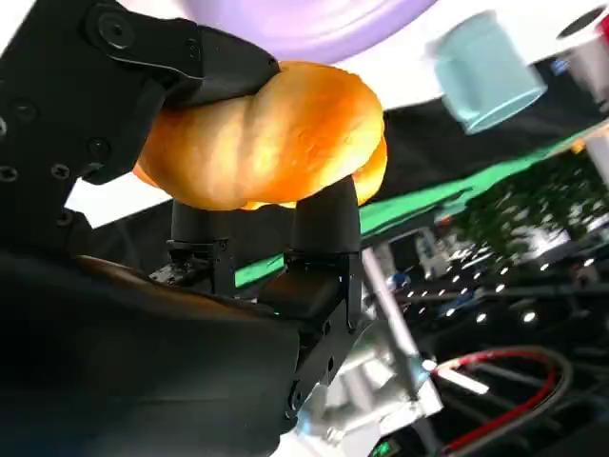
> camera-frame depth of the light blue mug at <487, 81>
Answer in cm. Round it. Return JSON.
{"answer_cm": 36}
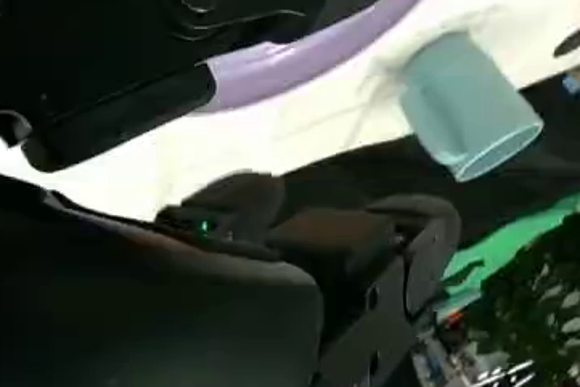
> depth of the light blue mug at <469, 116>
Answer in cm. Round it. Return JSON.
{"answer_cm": 46}
